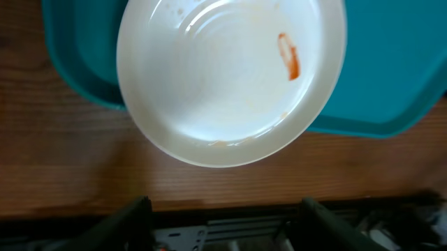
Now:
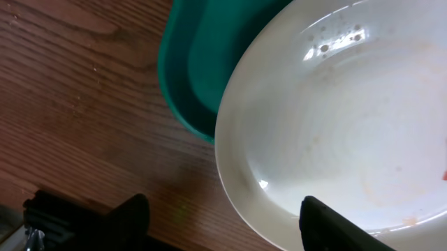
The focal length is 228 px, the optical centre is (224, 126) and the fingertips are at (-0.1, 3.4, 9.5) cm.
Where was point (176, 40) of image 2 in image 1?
[59, 35]
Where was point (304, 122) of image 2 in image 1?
[189, 70]
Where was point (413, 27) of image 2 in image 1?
out of view
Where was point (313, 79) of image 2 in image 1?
[181, 37]
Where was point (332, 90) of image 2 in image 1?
[197, 42]
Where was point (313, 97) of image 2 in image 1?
[187, 50]
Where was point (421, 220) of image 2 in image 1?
[289, 111]
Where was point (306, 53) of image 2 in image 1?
[169, 19]
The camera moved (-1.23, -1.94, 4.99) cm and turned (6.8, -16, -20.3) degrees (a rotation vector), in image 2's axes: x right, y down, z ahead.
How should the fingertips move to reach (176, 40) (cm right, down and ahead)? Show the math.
Same point in image 1: (59, 35)
Lens distortion: small
Corrected for the turn = (59, 35) rotated by (-6.8, 16, 20.3) degrees = (174, 41)
Shift in x = 174 − 176 = -2 px, too small to triangulate
Depth ≈ 13.2 cm
Right of the camera = (x − centre x) × depth / focal length = (176 − 224) × 13.2 / 228 = -2.8 cm
Down from the camera = (y − centre y) × depth / focal length = (40 − 126) × 13.2 / 228 = -5.0 cm
Offset = (right, down, depth) − fingertips = (-2.8, -5.0, 13.2) − (-0.1, 3.4, 9.5) = (-2.7, -8.4, 3.7) cm
Would the fingertips close on that exact spot? no
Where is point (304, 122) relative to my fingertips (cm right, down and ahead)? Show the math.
Same point in image 1: (189, 70)
Lens distortion: small
Corrected for the turn = (189, 70) rotated by (-6.8, 16, 20.3) degrees = (269, 100)
Shift in x = 269 − 304 = -35 px
Pixels from centre = 269 − 224 = 45 px
Depth = (focal length × move right − pixels from centre × move ahead) / shift = (228 × (-1.23) − 45 × 4.99) / (-35) = (-280.44 − 224.55) / (-35) = -504.99 / (-35) = 14.4 cm
Right of the camera = (x − centre x) × depth / focal length = (304 − 224) × 14.4 / 228 = 5.1 cm
Down from the camera = (y − centre y) × depth / focal length = (122 − 126) × 14.4 / 228 = -0.3 cm
Offset = (right, down, depth) − fingertips = (5.1, -0.3, 14.4) − (-0.1, 3.4, 9.5) = (5.2, -3.7, 4.9) cm
Would the fingertips close on that exact spot? no
